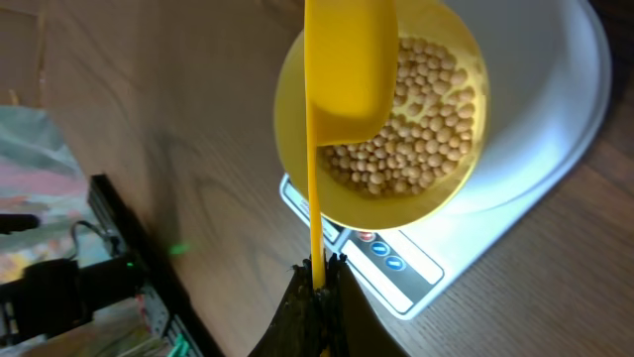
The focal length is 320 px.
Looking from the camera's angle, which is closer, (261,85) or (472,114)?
(472,114)

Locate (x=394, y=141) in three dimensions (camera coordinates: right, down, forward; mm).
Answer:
(46, -20, 184)

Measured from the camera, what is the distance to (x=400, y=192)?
7.27 inches

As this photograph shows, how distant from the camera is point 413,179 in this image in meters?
0.182

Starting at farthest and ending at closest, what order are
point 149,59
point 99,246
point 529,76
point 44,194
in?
point 44,194, point 99,246, point 149,59, point 529,76

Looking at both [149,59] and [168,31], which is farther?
[149,59]

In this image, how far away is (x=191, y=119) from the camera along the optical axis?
39.0 cm

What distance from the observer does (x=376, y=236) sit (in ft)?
0.772

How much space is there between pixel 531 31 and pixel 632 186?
0.097 metres

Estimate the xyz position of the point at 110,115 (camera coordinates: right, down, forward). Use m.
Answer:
(-0.335, -0.101, 0.526)

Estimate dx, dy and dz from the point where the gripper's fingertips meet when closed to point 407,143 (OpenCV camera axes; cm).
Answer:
(5.3, -5.4, 8.6)

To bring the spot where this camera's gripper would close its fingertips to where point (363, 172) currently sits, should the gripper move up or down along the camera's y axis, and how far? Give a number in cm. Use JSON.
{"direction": "up", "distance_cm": 3.8}

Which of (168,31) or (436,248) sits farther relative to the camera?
(168,31)

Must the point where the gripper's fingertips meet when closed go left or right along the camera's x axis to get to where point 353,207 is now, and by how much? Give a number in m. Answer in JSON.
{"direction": "right", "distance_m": 0.022}

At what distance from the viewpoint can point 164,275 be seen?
18.30 inches

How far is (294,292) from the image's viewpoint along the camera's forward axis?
8.1 cm

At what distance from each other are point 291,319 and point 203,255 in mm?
370

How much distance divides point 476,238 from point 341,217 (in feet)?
0.283

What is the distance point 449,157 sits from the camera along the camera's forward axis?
172mm

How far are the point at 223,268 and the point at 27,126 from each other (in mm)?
747

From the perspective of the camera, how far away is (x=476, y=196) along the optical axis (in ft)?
0.579

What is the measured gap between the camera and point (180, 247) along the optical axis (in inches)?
17.19

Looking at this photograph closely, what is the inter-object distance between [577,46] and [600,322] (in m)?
0.150

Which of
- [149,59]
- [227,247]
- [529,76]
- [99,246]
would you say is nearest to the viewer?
[529,76]

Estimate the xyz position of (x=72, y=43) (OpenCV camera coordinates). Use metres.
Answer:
(-0.445, -0.246, 0.587)

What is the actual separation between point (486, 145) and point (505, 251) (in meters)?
0.079

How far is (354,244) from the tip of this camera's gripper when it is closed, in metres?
0.160
